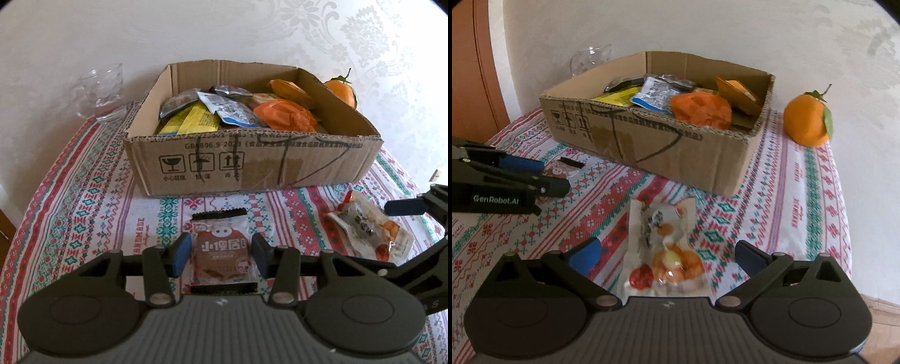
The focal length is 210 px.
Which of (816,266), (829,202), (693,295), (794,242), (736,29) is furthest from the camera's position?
(736,29)

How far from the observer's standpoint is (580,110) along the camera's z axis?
0.185 m

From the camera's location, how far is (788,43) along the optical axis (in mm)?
243

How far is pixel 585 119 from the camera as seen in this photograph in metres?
0.192

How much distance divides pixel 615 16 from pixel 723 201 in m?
0.462

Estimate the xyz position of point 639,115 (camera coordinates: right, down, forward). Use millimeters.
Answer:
(-22, -61, 156)

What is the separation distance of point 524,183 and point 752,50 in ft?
1.263

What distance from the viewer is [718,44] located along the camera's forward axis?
0.303 metres

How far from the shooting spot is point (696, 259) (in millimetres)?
130

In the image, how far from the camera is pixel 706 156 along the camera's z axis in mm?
157

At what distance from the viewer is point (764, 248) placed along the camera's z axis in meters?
0.153

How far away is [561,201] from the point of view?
0.184 metres

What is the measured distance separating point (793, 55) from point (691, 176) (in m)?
0.302

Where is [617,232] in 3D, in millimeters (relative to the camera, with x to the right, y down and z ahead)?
(-41, 32, 164)

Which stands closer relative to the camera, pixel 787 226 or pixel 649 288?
pixel 649 288

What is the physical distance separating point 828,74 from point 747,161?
289 millimetres

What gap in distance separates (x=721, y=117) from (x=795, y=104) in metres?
0.143

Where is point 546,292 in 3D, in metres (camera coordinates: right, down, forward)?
(-0.040, 0.033, 0.054)

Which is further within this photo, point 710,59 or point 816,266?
point 710,59

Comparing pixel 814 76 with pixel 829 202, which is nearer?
pixel 829 202

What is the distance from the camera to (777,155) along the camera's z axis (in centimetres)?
24.5

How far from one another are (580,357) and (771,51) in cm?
41.6

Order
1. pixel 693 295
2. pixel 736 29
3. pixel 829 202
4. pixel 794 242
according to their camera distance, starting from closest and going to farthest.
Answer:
1. pixel 693 295
2. pixel 794 242
3. pixel 829 202
4. pixel 736 29
